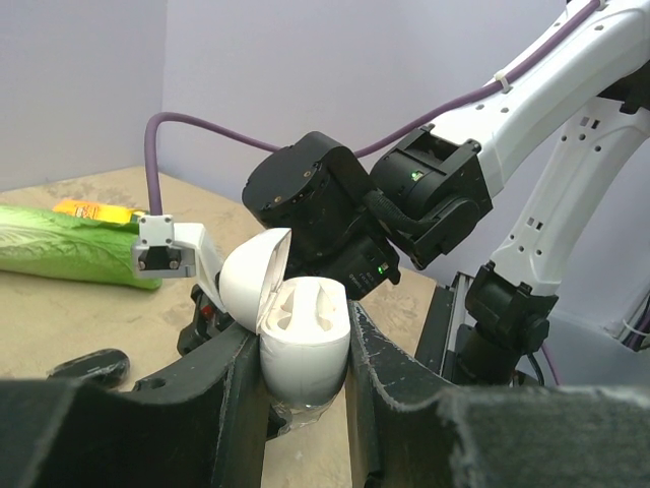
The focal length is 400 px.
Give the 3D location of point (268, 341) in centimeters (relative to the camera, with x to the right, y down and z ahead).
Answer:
(-1.6, 2.3, 9.8)

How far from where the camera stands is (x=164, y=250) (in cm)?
24.3

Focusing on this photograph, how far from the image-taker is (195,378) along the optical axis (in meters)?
0.078

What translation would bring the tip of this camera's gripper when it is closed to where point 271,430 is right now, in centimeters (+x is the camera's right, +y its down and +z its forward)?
(-3.3, 10.2, 12.3)

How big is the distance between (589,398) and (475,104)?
300 mm

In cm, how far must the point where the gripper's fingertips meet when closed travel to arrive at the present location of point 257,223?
64.1

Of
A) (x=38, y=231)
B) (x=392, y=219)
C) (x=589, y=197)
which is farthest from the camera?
(x=38, y=231)

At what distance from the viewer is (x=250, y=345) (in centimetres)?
9.9

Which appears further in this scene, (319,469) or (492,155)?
(319,469)

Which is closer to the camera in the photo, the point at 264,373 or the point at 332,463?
the point at 264,373

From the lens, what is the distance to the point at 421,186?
265mm

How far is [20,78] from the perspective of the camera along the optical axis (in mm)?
609

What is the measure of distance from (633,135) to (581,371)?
36.5cm

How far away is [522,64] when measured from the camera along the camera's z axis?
0.291 meters

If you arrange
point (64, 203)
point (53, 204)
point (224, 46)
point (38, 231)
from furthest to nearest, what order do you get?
1. point (224, 46)
2. point (53, 204)
3. point (64, 203)
4. point (38, 231)

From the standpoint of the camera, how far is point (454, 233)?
0.887ft

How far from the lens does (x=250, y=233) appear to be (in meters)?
0.727

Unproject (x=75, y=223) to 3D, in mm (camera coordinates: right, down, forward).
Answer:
(-306, -29, 469)

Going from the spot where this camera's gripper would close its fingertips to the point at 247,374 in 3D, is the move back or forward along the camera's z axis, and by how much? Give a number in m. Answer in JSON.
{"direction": "back", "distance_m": 0.061}

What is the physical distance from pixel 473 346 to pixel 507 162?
27.0 cm

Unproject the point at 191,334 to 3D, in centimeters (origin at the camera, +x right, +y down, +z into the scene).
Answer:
(-8.6, 5.4, 24.1)

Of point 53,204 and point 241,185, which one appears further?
point 241,185

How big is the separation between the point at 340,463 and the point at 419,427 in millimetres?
364

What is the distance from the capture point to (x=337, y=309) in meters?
0.112

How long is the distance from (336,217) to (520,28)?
1.844 ft

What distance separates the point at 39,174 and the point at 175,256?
2.037 feet

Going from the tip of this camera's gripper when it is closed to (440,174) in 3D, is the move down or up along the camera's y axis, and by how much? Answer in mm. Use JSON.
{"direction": "up", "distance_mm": 73}
